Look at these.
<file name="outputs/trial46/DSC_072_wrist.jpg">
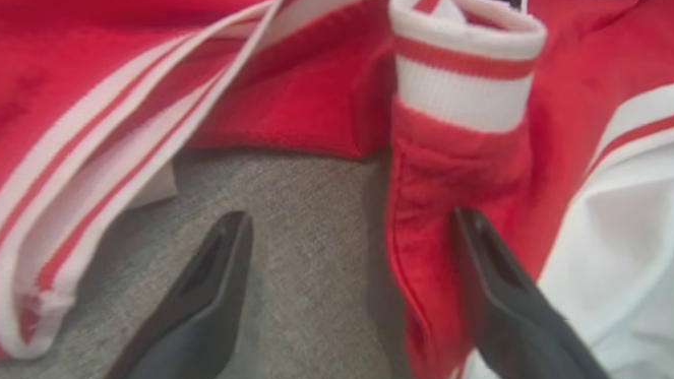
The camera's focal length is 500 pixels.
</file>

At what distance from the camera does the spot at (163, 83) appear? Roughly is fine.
~13 centimeters
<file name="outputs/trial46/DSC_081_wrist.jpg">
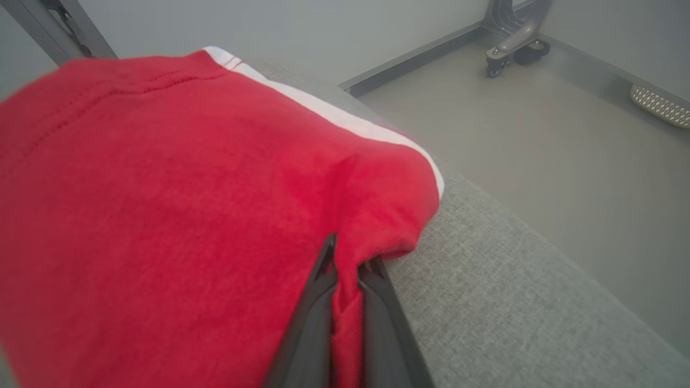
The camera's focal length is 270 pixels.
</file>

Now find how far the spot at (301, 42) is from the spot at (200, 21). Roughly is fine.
~18 centimeters
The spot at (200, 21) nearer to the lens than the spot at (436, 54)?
yes
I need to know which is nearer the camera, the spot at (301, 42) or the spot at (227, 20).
the spot at (227, 20)
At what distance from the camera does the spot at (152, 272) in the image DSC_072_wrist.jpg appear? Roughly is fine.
~12 centimeters
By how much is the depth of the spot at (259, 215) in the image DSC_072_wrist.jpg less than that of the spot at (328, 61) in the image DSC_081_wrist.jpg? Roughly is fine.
45 centimeters
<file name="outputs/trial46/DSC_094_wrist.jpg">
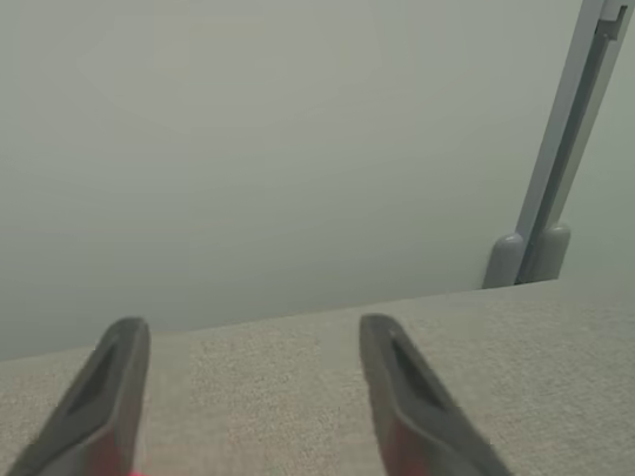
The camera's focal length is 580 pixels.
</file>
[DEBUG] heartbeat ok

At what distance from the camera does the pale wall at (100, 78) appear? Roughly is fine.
~50 centimeters
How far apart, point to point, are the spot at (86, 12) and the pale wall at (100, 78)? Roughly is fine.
~5 centimeters
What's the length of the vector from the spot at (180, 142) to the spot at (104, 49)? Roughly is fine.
~10 centimeters
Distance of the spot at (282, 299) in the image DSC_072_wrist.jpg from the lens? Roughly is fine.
~13 centimeters
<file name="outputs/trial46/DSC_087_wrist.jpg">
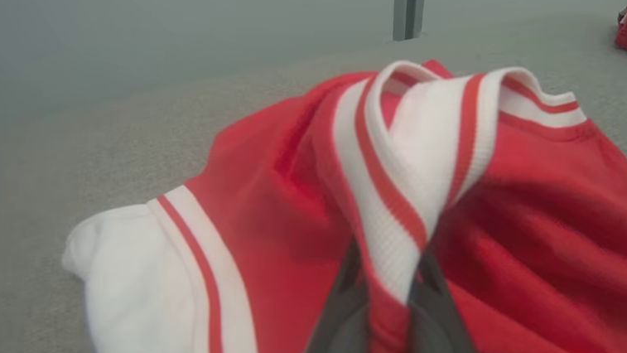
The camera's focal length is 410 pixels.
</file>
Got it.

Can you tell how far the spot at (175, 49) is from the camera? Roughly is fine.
~64 centimeters
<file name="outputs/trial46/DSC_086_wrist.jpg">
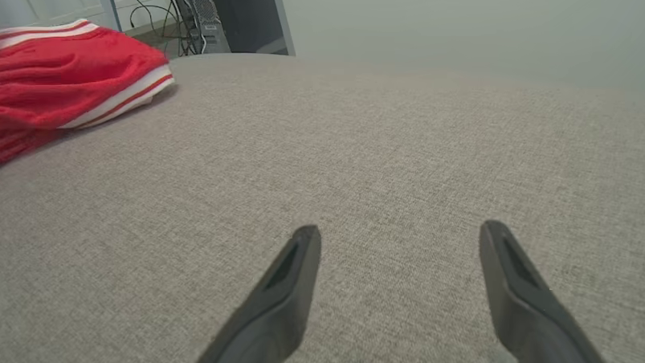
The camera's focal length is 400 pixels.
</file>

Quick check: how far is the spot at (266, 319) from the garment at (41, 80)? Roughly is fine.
~36 centimeters
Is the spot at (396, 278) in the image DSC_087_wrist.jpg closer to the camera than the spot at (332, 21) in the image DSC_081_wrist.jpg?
yes
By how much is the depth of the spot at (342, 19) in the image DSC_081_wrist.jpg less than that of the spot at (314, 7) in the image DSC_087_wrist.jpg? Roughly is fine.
14 centimeters
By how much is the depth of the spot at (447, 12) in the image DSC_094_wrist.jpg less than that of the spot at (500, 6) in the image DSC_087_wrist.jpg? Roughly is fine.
22 centimeters
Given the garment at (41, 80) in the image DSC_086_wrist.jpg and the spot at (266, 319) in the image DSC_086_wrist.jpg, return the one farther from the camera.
the garment at (41, 80) in the image DSC_086_wrist.jpg
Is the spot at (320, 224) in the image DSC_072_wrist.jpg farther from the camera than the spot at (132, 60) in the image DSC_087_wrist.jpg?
no
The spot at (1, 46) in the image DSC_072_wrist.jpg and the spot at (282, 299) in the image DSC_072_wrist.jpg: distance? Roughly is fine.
~9 centimeters
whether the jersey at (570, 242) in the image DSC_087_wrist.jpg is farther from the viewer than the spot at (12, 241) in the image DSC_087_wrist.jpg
no
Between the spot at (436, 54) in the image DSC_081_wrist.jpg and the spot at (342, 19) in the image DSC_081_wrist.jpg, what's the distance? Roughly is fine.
~38 centimeters
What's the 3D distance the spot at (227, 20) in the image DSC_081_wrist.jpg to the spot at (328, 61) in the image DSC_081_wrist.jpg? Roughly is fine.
~22 centimeters
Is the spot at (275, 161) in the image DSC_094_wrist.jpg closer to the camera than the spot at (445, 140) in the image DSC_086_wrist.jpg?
no
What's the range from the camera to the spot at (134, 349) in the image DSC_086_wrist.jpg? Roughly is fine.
~16 centimeters
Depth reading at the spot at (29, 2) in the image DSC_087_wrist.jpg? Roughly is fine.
~55 centimeters
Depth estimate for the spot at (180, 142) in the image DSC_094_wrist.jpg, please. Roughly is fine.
~55 centimeters
